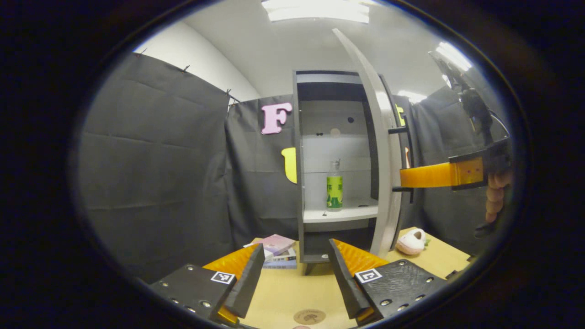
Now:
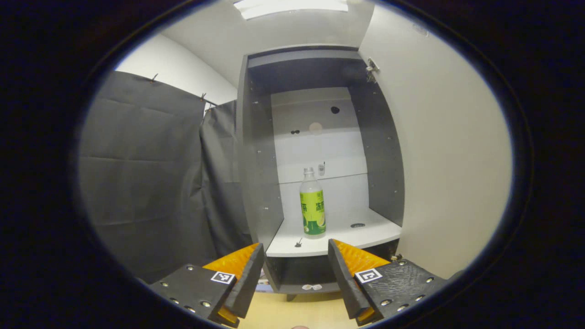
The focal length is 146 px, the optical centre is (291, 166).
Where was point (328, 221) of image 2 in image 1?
[343, 200]
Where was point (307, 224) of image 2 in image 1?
[331, 199]
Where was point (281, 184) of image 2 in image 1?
[306, 173]
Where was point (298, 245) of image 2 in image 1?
[324, 214]
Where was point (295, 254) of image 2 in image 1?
[323, 219]
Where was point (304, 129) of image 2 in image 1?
[326, 132]
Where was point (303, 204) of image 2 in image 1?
[329, 185]
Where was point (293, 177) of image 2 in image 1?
[315, 168]
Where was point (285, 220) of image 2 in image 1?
[307, 203]
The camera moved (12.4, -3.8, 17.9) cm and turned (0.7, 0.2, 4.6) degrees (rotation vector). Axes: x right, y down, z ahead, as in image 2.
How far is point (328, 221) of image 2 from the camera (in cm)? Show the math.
In image 1: (343, 200)
Lens distortion: too large to triangulate
Depth by eye ≈ 51.1 cm
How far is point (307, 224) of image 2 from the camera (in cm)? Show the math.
In image 1: (331, 199)
Lens distortion: too large to triangulate
Depth by eye ≈ 38.9 cm
